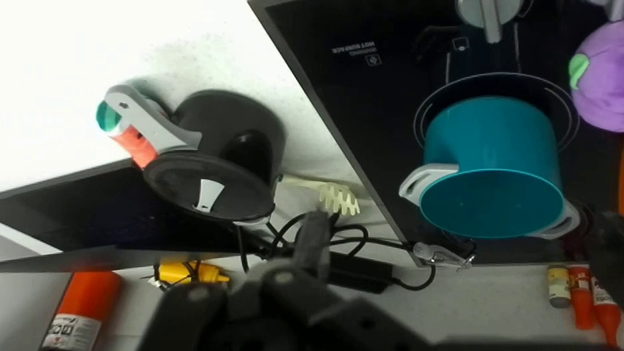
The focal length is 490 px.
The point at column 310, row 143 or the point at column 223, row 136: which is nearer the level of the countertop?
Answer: point at column 310, row 143
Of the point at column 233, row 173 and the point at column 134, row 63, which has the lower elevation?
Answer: point at column 134, row 63
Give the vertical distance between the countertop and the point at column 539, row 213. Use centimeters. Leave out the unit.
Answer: 7.9
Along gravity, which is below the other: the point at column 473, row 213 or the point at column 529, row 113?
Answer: point at column 529, row 113
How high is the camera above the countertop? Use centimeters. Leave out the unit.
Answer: 28.7
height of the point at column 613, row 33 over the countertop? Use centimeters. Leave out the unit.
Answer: 4.3
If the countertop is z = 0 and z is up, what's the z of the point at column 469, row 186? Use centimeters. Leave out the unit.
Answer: 4.4
